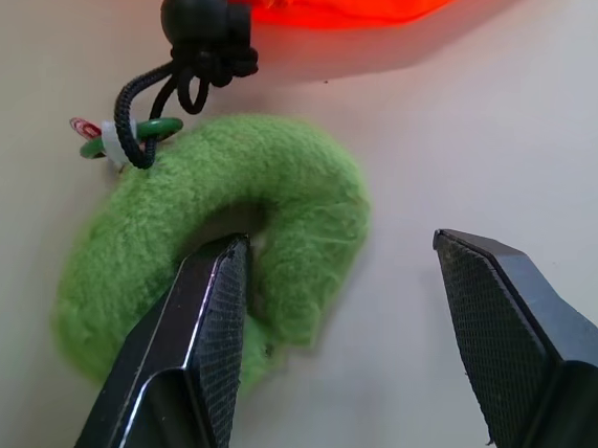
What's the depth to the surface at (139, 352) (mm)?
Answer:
62 millimeters
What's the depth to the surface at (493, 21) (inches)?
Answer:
6.9 inches
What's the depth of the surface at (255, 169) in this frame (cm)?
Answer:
9.5 centimeters
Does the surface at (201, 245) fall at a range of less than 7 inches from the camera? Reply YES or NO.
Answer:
YES
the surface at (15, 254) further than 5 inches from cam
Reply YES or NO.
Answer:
NO
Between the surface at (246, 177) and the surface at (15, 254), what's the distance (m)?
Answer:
0.056 meters
